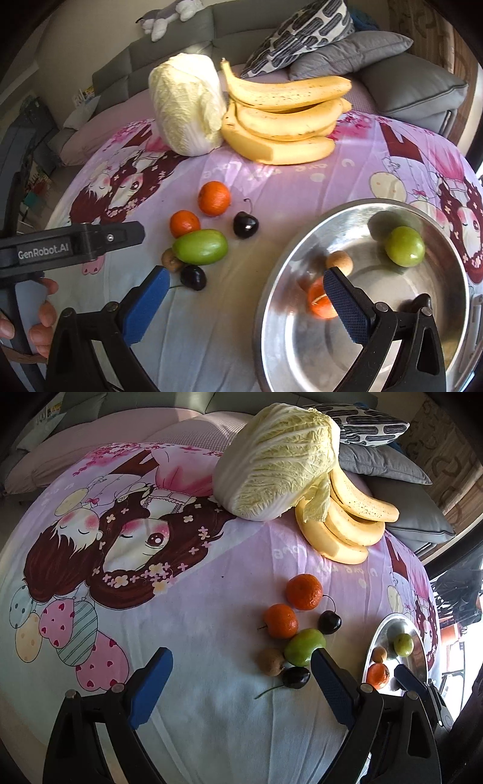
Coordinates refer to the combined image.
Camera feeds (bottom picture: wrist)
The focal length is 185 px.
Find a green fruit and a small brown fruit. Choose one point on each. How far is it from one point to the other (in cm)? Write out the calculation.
Green fruit: at (305, 647), depth ≈ 15.6 cm
Small brown fruit: at (270, 661), depth ≈ 15.9 cm
Gap in the image plane ≈ 3.4 cm
Depth gap = 15.9 - 15.6 = 0.3 cm
Straight-line distance = √(gap in the image plane² + depth gap²) = √(3.4² + 0.3²) = 3.4 cm
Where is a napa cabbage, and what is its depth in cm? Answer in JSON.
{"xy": [278, 461], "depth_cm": 13.1}
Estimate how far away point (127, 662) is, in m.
0.142
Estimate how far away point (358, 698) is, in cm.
6.2
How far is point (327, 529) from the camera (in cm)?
22.4
